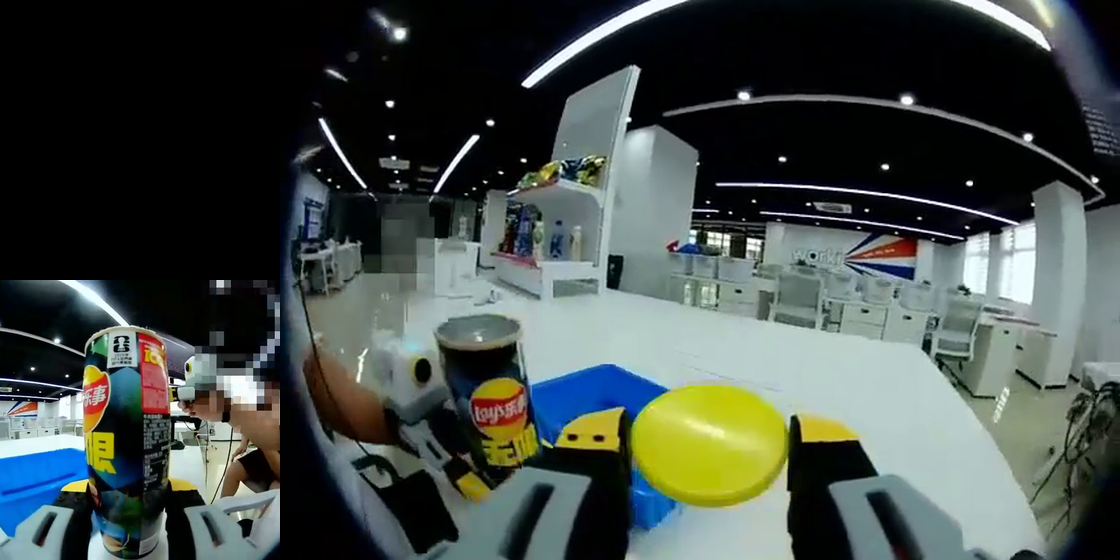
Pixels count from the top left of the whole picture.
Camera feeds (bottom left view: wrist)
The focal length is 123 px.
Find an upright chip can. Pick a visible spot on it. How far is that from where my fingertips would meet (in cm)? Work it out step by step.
Where the fingertips would meet: at (126, 469), depth ≈ 12.4 cm
Upright chip can: at (128, 437), depth ≈ 6.7 cm
Ahead = object depth − fingertip depth = 6.7 − 12.4 = -5.7 cm
Right of the fingertips ≈ 0.2 cm
Down from the fingertips ≈ -4.2 cm
Distance = √(ahead² + right² + down²) = √((-5.7)² + 0.2² + (-4.2)²) = 7.1 cm
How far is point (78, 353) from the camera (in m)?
2.734
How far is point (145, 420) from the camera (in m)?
0.069
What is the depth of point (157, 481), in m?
0.073
